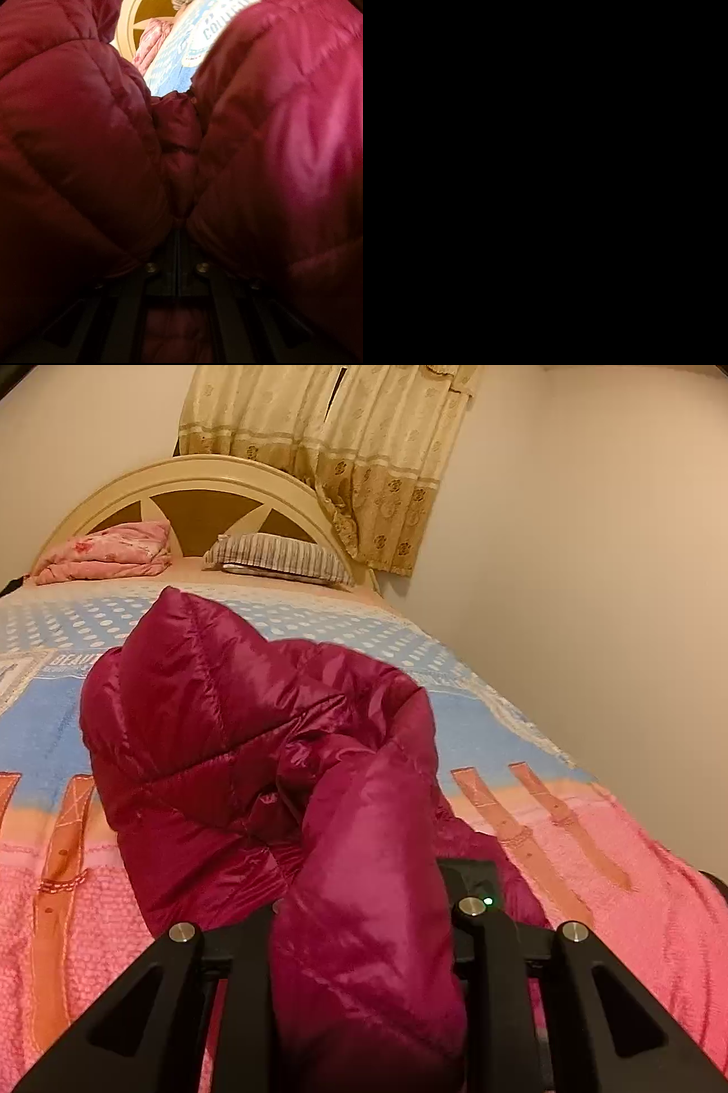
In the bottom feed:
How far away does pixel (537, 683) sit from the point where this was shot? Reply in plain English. Maybe 1.59 metres.
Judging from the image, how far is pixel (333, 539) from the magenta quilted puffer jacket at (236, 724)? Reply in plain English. Roughly 1.75 metres in a straight line.
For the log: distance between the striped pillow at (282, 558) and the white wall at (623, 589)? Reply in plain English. 1.46 metres
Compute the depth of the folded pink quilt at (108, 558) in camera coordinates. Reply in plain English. Depth: 0.91 metres.
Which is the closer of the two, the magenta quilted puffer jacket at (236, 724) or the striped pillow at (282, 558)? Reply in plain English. Going with the magenta quilted puffer jacket.
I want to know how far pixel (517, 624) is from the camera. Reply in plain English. About 1.71 metres.
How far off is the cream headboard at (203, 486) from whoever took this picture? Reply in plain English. 1.21 metres, roughly.
